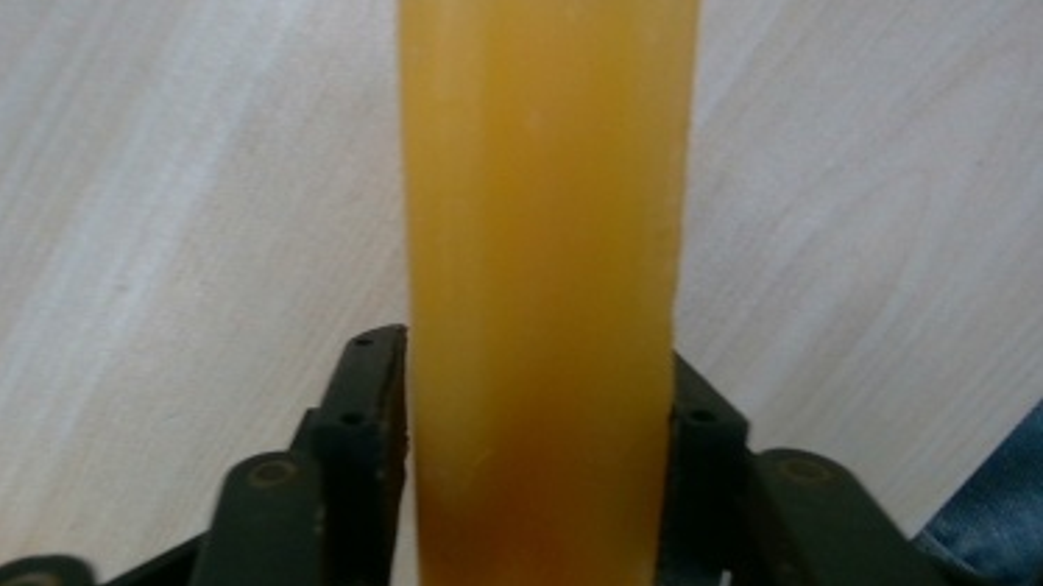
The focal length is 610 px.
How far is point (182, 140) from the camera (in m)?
0.126
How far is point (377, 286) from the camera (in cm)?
13.5
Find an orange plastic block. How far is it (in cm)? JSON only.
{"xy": [545, 274], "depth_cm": 6.4}
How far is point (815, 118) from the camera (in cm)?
13.0
